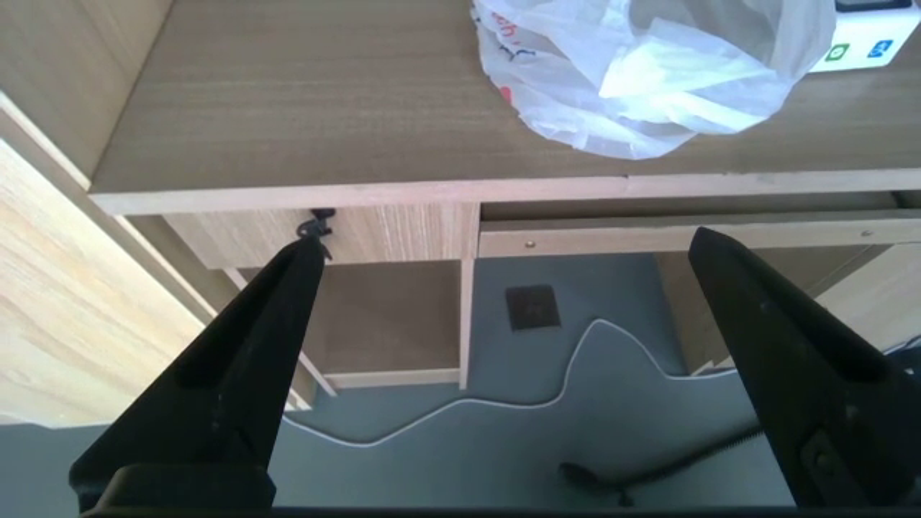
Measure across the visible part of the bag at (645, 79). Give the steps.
True size ≈ 23.3 cm
Edge pixels: (491, 79), (797, 79)
Apparent size = 797 - 491 = 306 px
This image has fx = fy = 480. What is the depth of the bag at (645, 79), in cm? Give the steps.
Depth = focal length × true size / apparent size = 480 × 23.3 / 306 = 36.5 cm
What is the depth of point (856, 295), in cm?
67.9
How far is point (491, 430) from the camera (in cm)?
95.1
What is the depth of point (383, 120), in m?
0.42
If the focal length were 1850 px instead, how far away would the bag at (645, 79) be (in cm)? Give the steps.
Depth = focal length × true size / apparent size = 1850 × 23.3 / 306 = 140.9 cm
